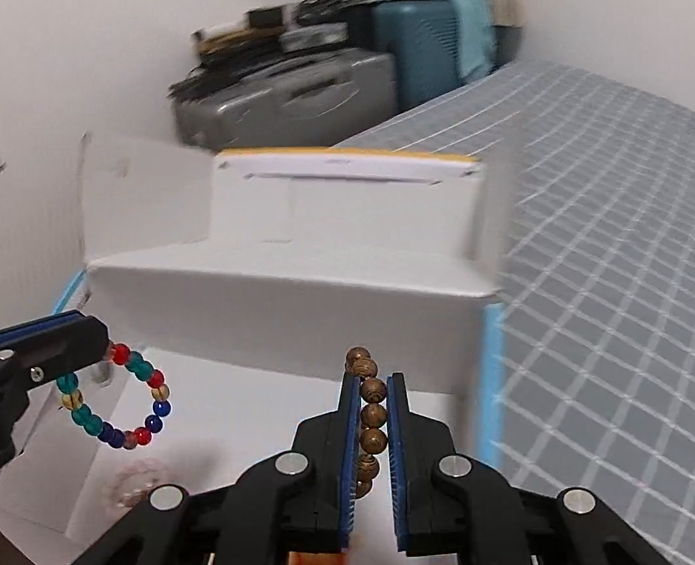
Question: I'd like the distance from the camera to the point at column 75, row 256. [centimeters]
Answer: 76.2 centimeters

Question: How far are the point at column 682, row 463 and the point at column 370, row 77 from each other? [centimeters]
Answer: 83.8 centimeters

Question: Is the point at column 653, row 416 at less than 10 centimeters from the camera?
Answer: no

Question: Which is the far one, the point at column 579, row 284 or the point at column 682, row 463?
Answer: the point at column 579, row 284

